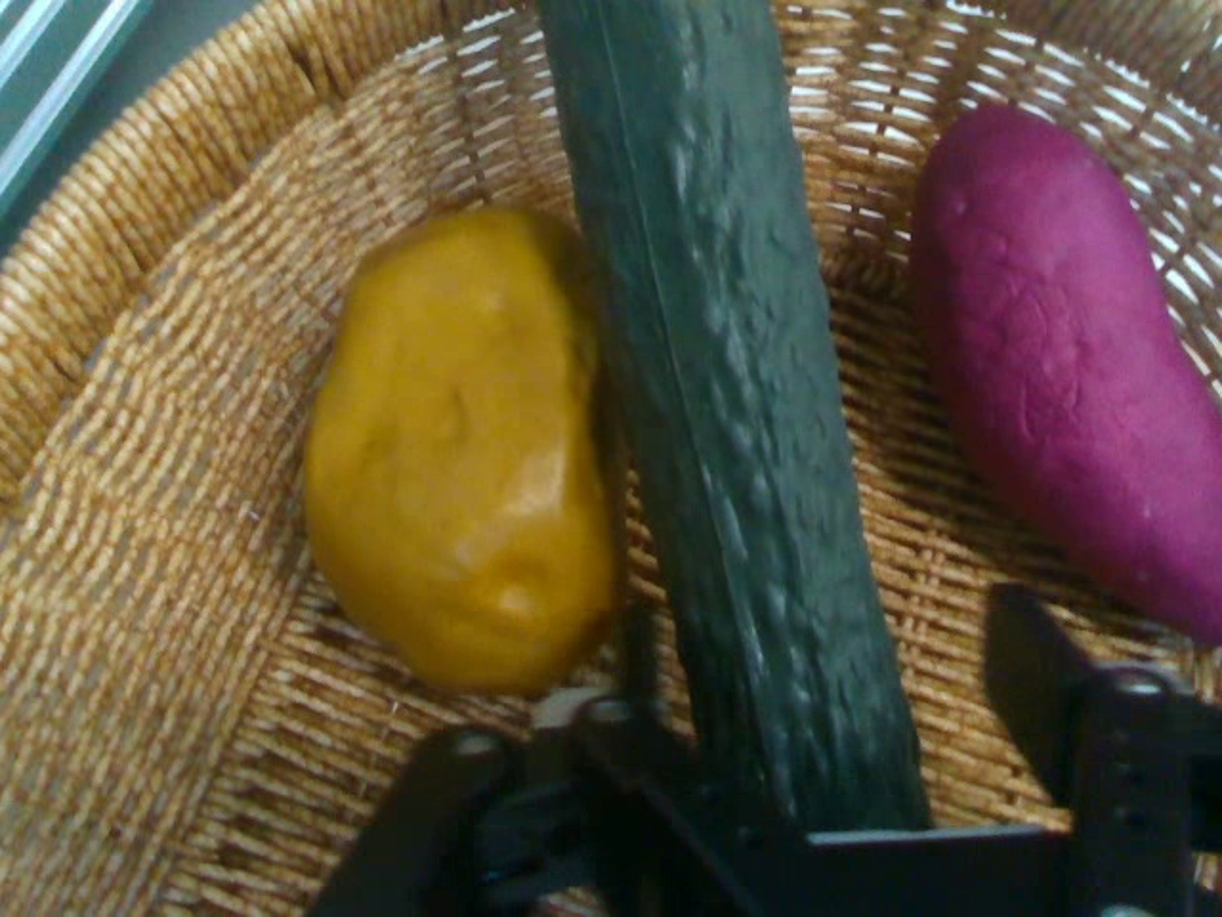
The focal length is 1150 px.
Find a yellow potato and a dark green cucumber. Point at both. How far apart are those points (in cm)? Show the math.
Yellow potato: at (459, 447), depth ≈ 19.4 cm
Dark green cucumber: at (737, 419), depth ≈ 17.6 cm
Offset across the image ≈ 4.5 cm
Depth offset = 19.4 − 17.6 = 1.8 cm
Distance = √(offset across the image² + depth offset²) = √(4.5² + 1.8²) = 4.8 cm
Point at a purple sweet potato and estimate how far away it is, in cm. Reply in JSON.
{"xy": [1068, 362], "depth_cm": 20.8}
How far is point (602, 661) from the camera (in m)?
0.228
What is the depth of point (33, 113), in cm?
40.6
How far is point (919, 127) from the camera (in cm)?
24.8
